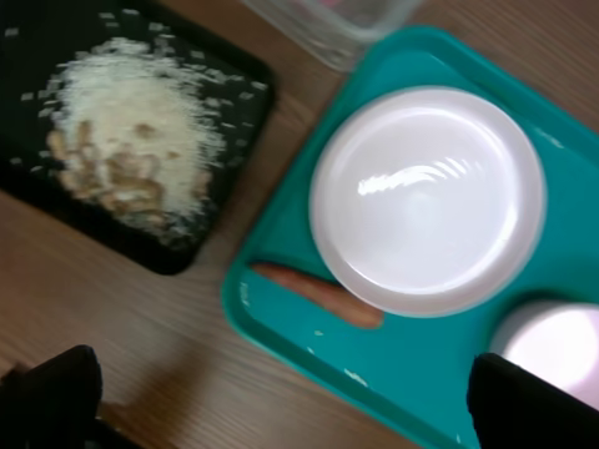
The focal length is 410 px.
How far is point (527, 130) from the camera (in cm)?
33.4
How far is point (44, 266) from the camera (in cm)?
37.6
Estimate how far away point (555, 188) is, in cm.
34.1
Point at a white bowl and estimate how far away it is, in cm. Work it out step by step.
Position in the image: (427, 207)
Edge pixels: (311, 202), (544, 202)
Size in pixels = 544 - 311 = 233 px
Physical size ~ 18.7 cm
Distance from the camera = focal length * physical size / size in pixels = 410 * 18.7 / 233 = 32.9 cm
